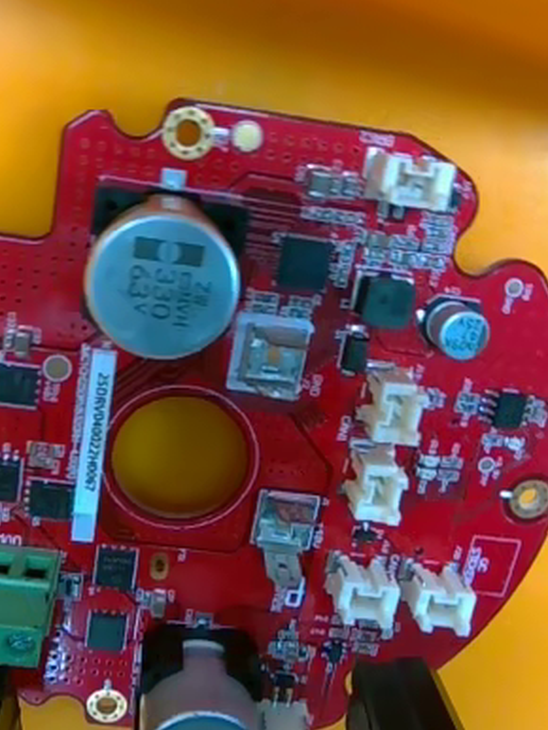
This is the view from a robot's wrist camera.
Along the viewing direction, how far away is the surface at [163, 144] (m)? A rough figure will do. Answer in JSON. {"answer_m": 0.09}
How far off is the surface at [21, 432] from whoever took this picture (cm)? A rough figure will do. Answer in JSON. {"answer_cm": 9}
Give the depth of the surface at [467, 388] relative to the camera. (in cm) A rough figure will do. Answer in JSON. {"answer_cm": 10}
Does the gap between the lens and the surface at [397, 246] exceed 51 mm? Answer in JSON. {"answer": true}
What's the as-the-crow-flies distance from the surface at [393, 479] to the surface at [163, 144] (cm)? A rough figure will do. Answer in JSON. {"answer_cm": 5}
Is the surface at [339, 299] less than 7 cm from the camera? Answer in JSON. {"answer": false}
